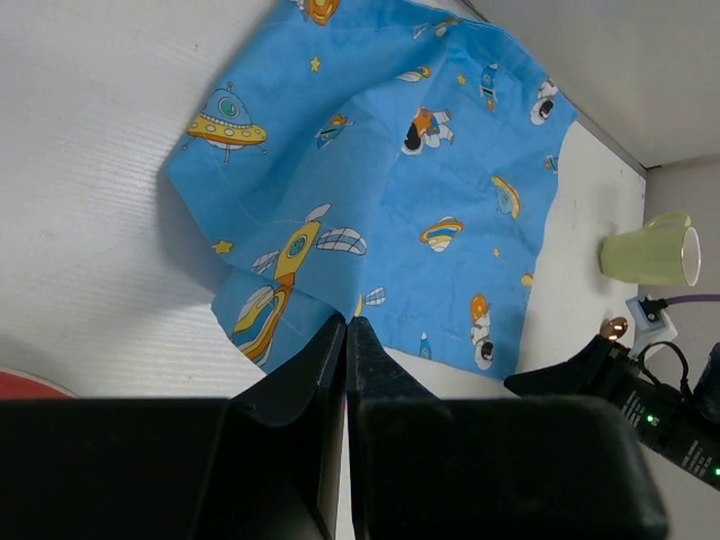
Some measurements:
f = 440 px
Depth reading at point (41, 39), in centimeters?
Answer:
22.8 centimeters
At which pixel can you see the cloth, and how far away, in centimeters?
Answer:
(416, 191), 40.7 centimeters
Who's farther from the camera here, point (649, 523) or point (506, 245)?
Answer:
point (506, 245)
